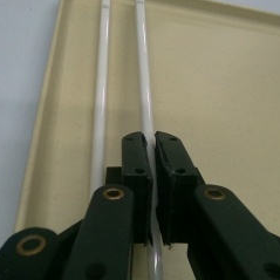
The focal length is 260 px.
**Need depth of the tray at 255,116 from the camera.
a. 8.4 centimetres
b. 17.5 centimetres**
b

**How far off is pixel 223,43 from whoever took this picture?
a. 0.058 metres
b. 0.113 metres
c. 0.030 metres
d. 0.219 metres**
d

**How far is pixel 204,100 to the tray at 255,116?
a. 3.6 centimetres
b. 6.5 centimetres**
a

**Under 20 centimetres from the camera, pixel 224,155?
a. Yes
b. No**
a

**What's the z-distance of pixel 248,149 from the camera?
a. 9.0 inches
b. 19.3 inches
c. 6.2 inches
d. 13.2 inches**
c

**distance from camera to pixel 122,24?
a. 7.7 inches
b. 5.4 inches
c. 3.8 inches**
a

